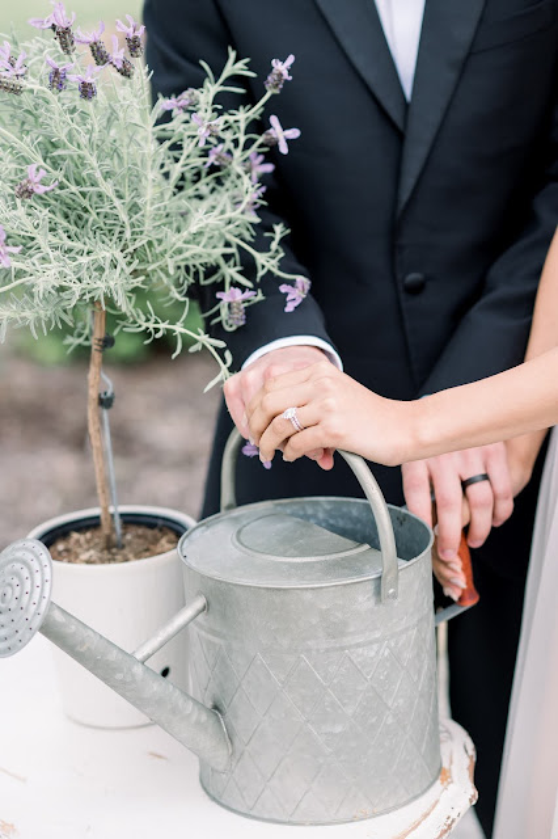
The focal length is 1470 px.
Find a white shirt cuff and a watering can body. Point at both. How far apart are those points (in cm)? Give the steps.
White shirt cuff: pixel (296, 342), depth ≈ 127.5 cm
Watering can body: pixel (317, 671), depth ≈ 110.1 cm
Offset in the image plane ≈ 25.5 cm
Depth offset = 127.5 - 110.1 = 17.4 cm
Total distance = sqrt(offset in the image plane^2 + depth offset^2) = sqrt(25.5^2 + 17.4^2) = 30.9 cm
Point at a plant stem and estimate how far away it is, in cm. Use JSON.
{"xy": [96, 425], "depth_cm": 129.2}
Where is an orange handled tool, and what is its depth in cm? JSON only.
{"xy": [468, 574], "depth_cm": 127.7}
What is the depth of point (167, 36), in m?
1.411
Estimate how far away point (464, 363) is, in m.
1.344
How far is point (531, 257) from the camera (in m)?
1.372
